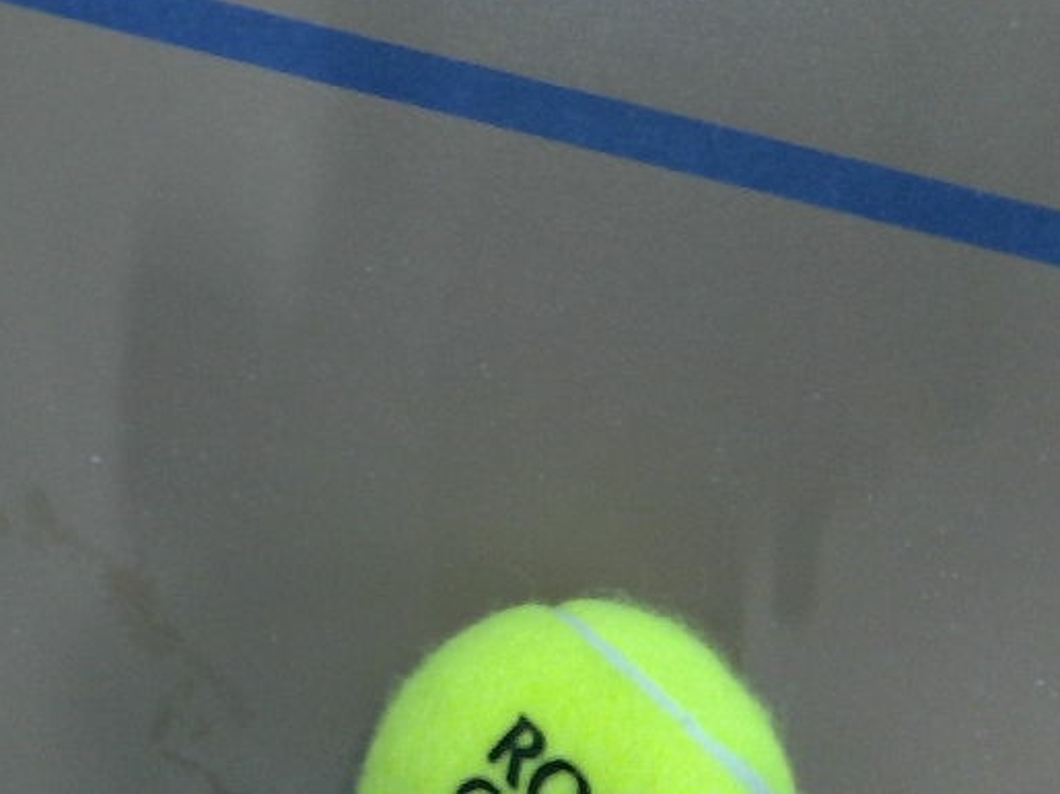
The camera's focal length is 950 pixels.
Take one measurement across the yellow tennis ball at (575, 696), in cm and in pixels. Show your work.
Actual span ≈ 5.6 cm
Opposite edges: (396, 696), (752, 696)
Span in the image = 752 − 396 = 356 px
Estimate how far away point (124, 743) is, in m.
0.188
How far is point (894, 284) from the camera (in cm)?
17.9
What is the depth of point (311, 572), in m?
0.185
